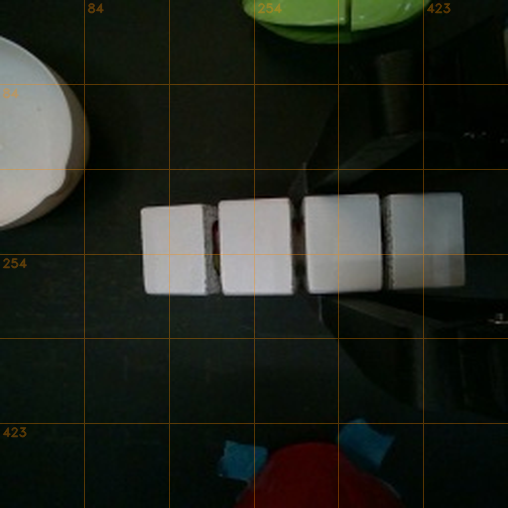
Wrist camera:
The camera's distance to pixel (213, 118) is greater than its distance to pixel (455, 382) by 0.144 m.
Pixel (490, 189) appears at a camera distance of 0.194 m.
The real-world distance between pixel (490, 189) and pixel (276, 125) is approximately 0.111 m.
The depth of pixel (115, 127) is 0.219 m.
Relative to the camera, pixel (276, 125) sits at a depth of 0.209 m.
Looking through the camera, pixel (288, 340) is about 0.215 m away.
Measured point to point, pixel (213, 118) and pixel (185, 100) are 0.020 m apart.
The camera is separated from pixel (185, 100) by 0.214 m.
